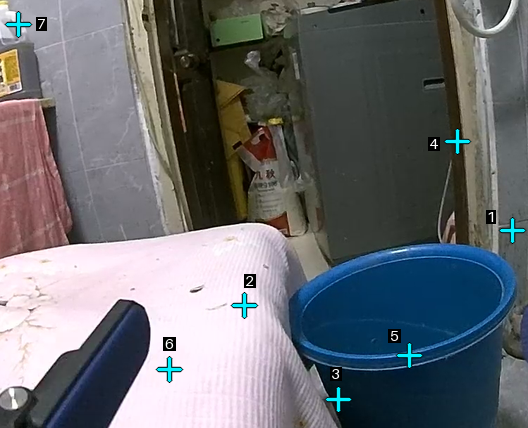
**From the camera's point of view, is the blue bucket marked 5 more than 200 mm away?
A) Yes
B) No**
A) Yes

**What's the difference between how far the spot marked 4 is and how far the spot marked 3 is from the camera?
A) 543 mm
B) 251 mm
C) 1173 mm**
A) 543 mm

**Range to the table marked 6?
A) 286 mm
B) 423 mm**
A) 286 mm

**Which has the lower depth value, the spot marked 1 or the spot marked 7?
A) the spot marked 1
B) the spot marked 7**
B) the spot marked 7

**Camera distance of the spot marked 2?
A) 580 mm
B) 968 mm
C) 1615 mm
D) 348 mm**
D) 348 mm

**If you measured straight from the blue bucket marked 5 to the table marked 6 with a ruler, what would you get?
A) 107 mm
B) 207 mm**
B) 207 mm

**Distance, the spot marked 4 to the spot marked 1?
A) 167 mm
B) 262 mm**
B) 262 mm

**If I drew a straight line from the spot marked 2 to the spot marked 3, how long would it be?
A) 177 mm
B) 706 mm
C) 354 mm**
A) 177 mm

